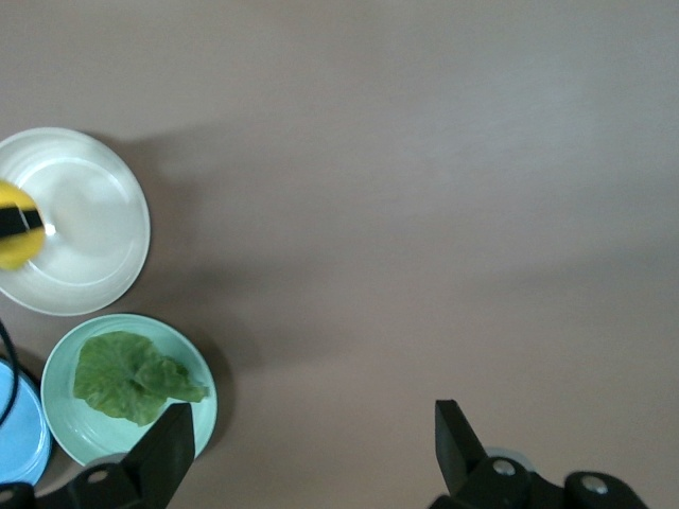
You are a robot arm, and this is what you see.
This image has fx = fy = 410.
**If this picture were rotated 180 degrees, would the held lemon end up to the left or right of the lettuce?**
right

**If I want a cropped picture showing the held lemon without the lettuce, should I cut from the left or right side?**
right

